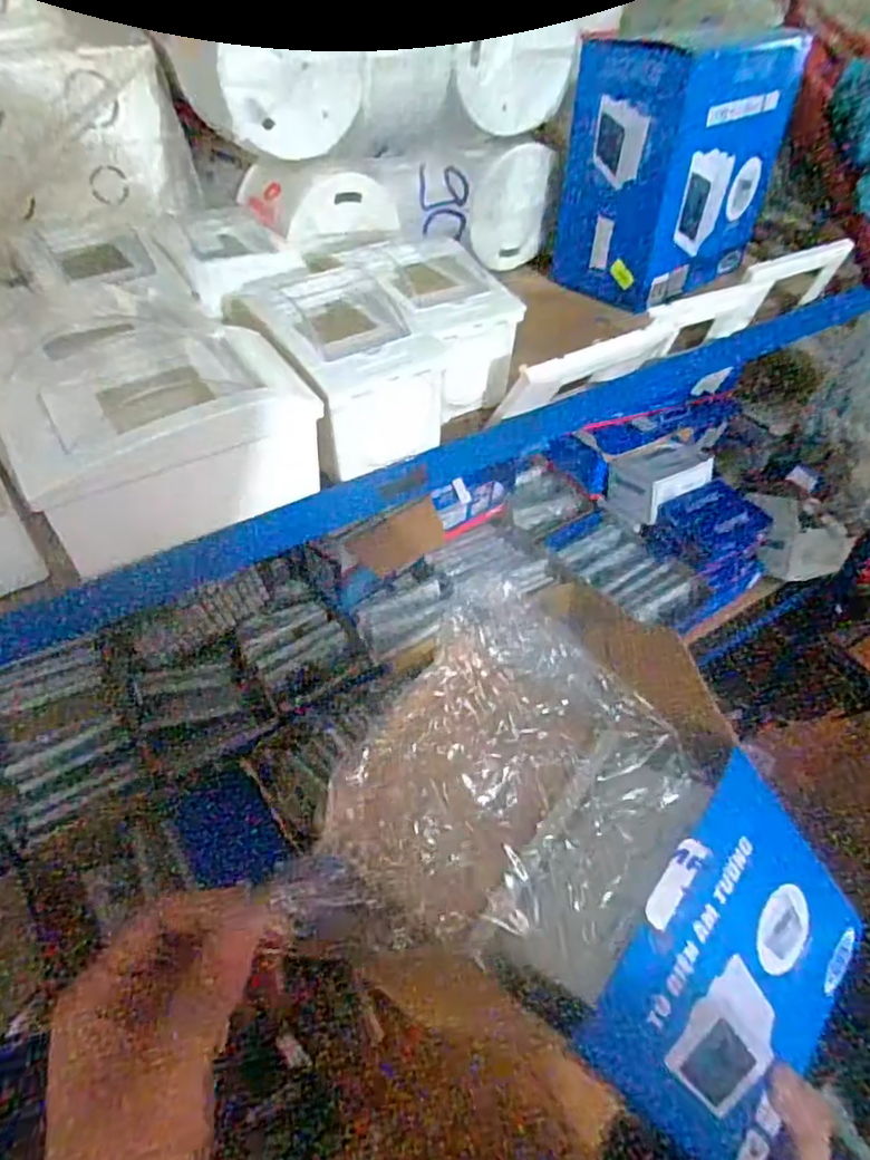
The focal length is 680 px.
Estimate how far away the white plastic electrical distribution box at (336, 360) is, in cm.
37.4
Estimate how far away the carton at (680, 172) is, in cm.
53.2
